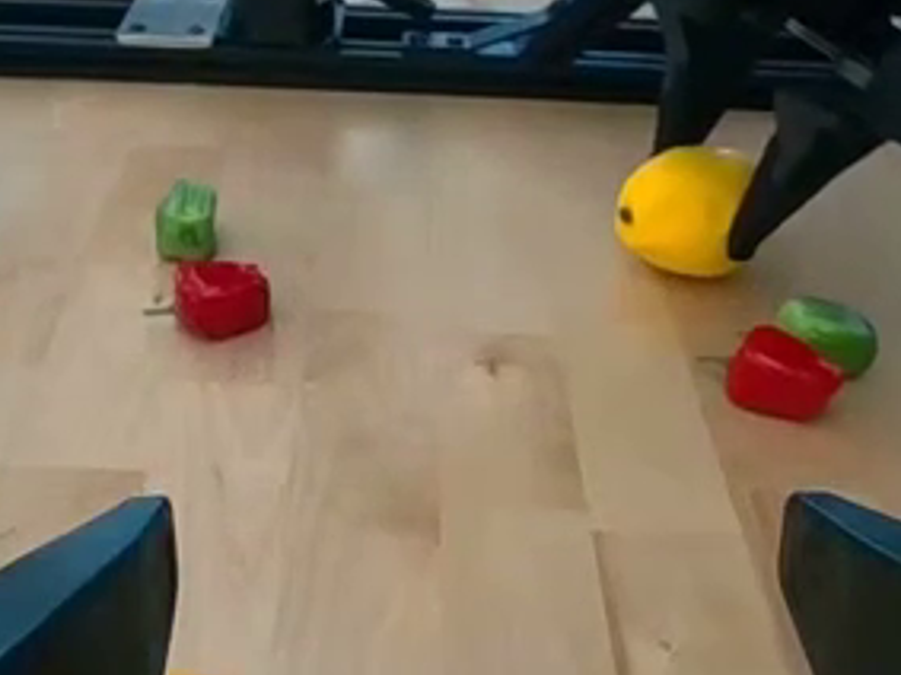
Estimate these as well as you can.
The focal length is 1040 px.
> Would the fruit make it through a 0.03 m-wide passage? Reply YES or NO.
NO
